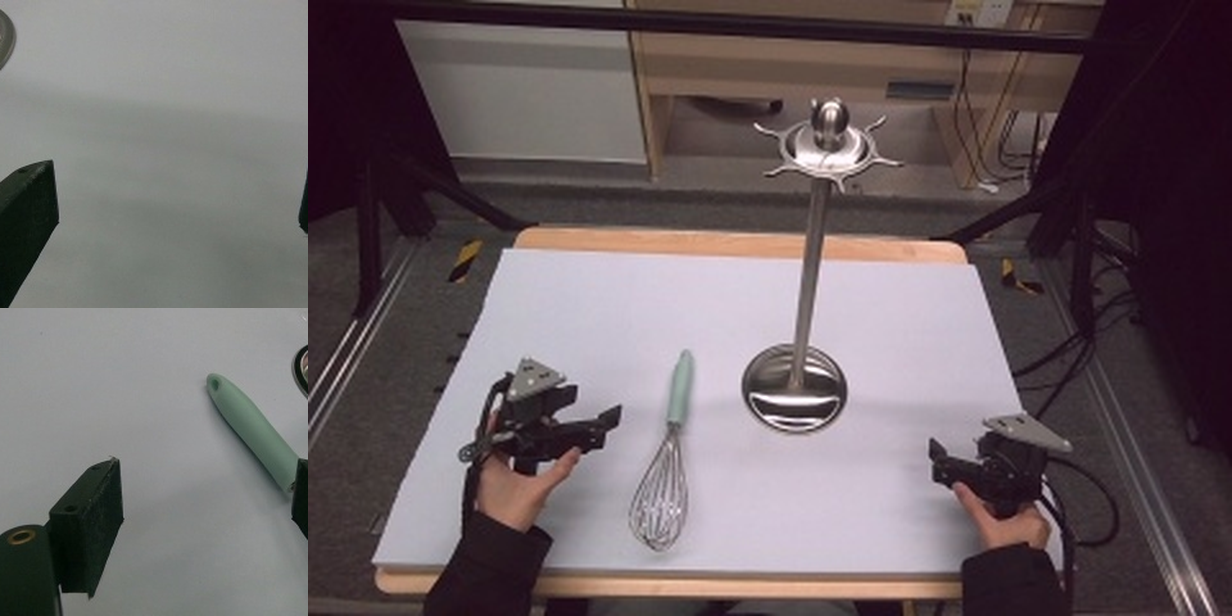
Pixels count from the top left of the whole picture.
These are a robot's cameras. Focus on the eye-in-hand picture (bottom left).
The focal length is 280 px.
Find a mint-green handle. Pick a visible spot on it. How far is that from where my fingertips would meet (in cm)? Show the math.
Where the fingertips would meet: pixel (202, 480), depth ≈ 11.4 cm
Mint-green handle: pixel (253, 434), depth ≈ 20.5 cm
Forward = object depth - fingertip depth = 20.5 - 11.4 = 9.1 cm
Right of the fingertips ≈ 4.5 cm
Down from the fingertips ≈ -2.8 cm
Distance = √(forward² + right² + down²) = √(9.1² + 4.5² + (-2.8)²) = 10.5 cm
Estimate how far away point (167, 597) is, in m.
0.15
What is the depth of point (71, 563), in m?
0.07
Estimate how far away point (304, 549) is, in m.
0.18
